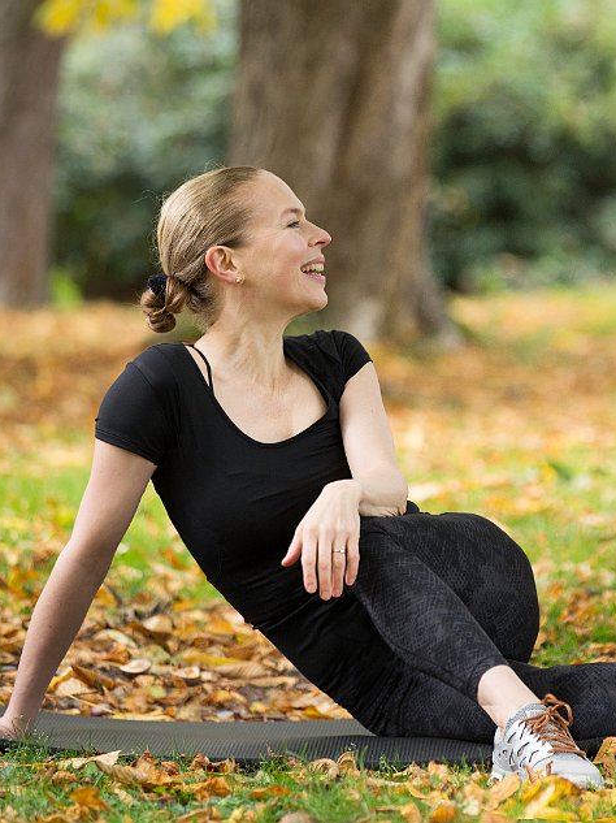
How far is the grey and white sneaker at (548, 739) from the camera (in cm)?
611.3
